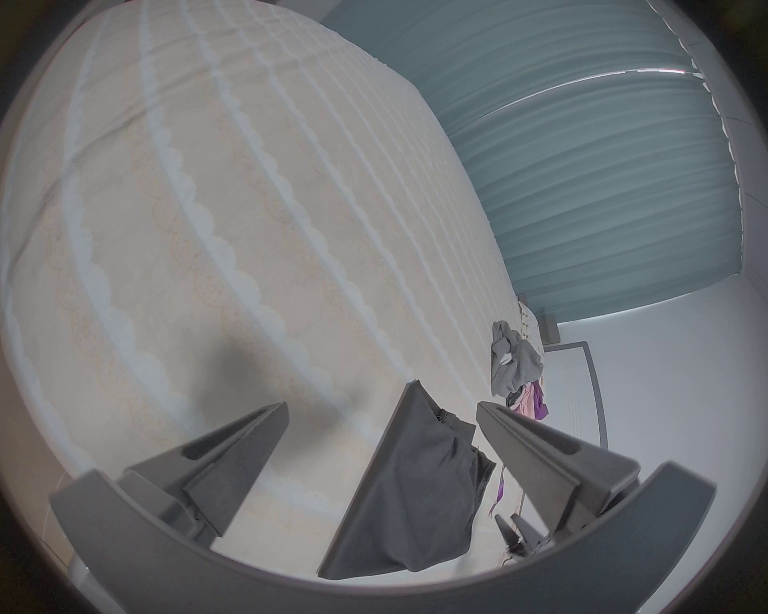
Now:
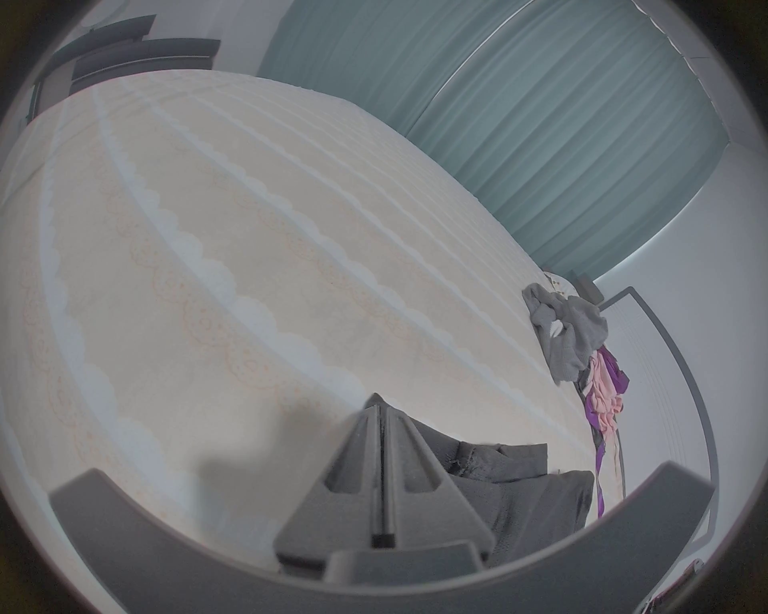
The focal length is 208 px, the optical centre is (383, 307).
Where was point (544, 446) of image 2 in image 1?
[474, 426]
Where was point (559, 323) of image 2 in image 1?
[510, 356]
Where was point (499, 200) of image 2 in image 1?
[507, 225]
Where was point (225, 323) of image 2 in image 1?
[375, 342]
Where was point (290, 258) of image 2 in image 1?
[395, 304]
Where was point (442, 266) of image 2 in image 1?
[453, 306]
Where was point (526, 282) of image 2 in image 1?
[498, 315]
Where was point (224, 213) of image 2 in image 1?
[366, 266]
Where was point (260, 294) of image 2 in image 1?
[386, 327]
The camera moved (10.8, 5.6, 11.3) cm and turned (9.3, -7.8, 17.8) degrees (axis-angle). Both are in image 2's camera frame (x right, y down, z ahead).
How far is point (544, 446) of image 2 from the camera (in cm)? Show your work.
Same point in image 1: (474, 426)
Lens distortion: too large to triangulate
Depth by eye: about 14.8 cm
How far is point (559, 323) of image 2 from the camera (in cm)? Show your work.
Same point in image 1: (510, 356)
Lens distortion: too large to triangulate
Depth by eye: about 31.8 cm
